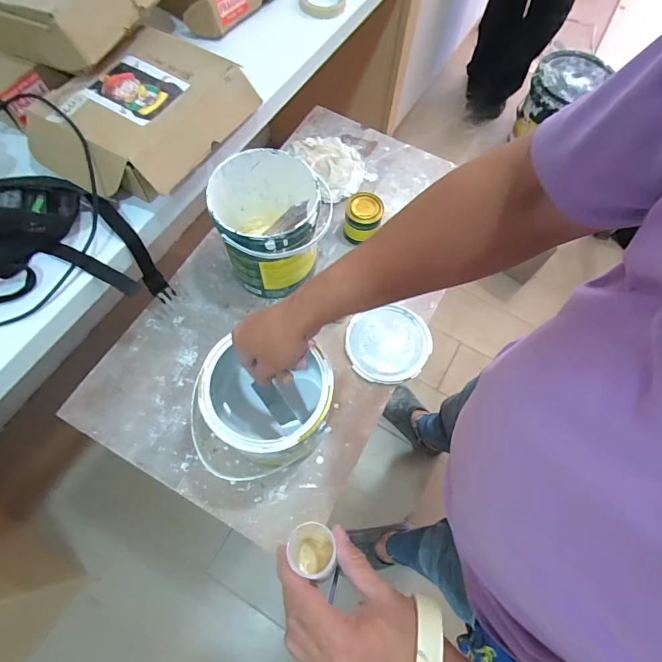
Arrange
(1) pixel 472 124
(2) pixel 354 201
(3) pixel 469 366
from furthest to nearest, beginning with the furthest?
(1) pixel 472 124 → (3) pixel 469 366 → (2) pixel 354 201

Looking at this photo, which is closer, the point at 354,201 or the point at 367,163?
the point at 354,201

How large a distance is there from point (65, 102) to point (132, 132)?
0.121 m

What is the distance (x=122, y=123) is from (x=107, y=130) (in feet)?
0.087

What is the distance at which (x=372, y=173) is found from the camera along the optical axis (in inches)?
36.09

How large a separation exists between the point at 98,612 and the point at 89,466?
38.7cm

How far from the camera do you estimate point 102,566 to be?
113.4cm

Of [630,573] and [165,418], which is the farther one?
[165,418]

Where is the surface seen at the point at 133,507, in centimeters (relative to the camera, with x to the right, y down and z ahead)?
(-58.2, 51.9, 120.7)

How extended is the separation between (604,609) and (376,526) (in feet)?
3.516

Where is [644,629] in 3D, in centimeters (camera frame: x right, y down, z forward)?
(14.3, 13.6, 18.7)

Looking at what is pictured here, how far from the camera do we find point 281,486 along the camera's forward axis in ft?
2.128

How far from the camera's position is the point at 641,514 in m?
0.184

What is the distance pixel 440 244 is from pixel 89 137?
0.541 m

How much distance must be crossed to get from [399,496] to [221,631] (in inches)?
24.34

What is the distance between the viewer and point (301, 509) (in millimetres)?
635

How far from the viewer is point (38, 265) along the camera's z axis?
59.7 centimetres

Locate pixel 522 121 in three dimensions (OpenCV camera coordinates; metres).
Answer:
(0.804, -0.877, 1.721)

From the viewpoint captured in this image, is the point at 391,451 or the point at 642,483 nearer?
the point at 642,483

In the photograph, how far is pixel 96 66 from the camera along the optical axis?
640 millimetres

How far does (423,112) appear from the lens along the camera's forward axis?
1.828m

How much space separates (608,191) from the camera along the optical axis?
25.3 cm

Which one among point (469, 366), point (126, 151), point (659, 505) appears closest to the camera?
point (659, 505)
